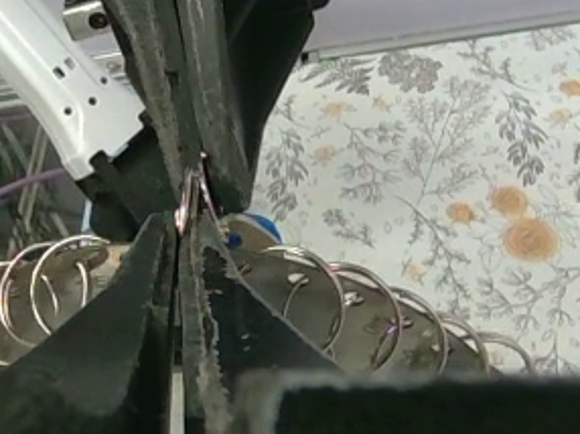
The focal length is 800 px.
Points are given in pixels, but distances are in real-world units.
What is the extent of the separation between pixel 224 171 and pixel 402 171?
54.3cm

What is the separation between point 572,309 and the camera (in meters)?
0.59

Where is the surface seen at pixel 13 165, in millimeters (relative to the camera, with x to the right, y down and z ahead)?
(-280, -51, 777)

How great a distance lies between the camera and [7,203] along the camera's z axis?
0.74m

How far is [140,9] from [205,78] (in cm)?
2.0

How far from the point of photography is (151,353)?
8.7cm

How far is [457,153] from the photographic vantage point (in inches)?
27.45

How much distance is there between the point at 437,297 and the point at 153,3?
0.48 m

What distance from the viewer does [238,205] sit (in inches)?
6.39

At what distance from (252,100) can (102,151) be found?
0.35 m

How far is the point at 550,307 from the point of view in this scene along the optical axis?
1.954 ft

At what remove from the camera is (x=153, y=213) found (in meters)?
0.54

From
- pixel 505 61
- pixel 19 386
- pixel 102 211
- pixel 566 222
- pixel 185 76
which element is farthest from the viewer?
pixel 505 61

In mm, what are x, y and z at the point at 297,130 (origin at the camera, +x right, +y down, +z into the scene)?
(5, -81, 743)

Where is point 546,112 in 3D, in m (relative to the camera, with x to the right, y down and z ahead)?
(0.219, -0.092, 0.712)

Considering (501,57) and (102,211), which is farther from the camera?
(501,57)

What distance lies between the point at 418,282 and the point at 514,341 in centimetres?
7.8

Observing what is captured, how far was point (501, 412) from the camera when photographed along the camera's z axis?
0.04 metres

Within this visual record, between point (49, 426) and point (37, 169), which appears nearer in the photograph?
point (49, 426)

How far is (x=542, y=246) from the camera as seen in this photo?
0.63 m

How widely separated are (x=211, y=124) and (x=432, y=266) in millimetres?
488

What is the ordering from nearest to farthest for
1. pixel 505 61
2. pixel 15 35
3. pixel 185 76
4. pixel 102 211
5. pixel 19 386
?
1. pixel 19 386
2. pixel 185 76
3. pixel 15 35
4. pixel 102 211
5. pixel 505 61

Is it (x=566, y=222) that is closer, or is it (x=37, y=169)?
(x=566, y=222)
